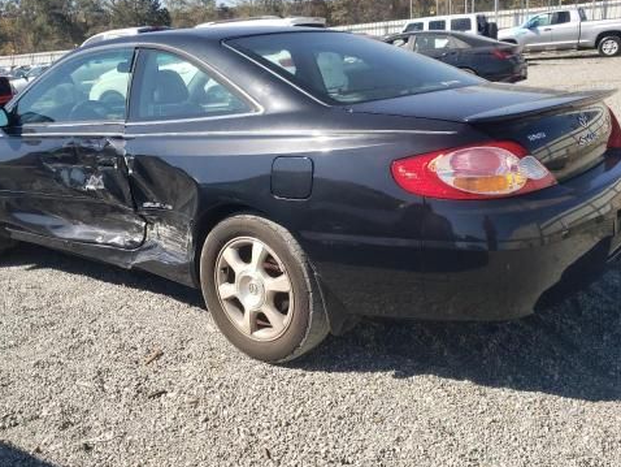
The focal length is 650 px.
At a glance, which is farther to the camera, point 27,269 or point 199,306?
point 27,269

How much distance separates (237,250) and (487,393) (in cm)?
127

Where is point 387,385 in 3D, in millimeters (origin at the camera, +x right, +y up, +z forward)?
(338, -668, 2923)

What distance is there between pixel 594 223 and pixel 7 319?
10.5 ft

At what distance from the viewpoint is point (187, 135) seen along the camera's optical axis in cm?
318

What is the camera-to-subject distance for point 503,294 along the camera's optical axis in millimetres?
2531

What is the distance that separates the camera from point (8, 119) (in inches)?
164

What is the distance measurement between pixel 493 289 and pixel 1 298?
3123mm

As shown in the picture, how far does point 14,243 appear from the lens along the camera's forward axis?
4.81m

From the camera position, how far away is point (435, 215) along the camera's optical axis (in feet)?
8.12

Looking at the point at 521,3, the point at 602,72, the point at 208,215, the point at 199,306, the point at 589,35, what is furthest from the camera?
the point at 521,3

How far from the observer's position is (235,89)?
3079 millimetres

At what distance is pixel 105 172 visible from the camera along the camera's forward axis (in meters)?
3.54

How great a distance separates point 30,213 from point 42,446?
199 centimetres

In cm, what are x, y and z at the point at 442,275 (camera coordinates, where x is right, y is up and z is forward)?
(50, -16, 254)

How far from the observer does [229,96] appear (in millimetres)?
3108

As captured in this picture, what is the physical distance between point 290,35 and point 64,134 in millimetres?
1455

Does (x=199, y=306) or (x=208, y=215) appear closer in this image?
(x=208, y=215)

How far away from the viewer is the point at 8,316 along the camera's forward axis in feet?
12.6

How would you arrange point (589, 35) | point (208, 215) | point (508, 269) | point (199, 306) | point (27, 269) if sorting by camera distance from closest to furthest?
1. point (508, 269)
2. point (208, 215)
3. point (199, 306)
4. point (27, 269)
5. point (589, 35)

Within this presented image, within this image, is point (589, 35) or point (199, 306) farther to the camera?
point (589, 35)

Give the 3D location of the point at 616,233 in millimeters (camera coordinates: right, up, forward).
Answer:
(1320, 2, 2908)

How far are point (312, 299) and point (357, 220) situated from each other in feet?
1.50
